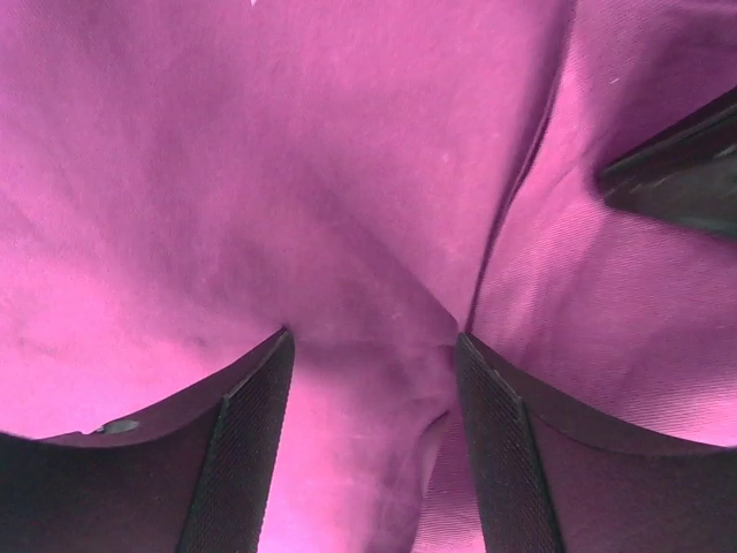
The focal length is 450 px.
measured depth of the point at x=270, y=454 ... 5 inches
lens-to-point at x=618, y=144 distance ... 5 inches
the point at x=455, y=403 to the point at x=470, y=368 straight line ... 2 inches
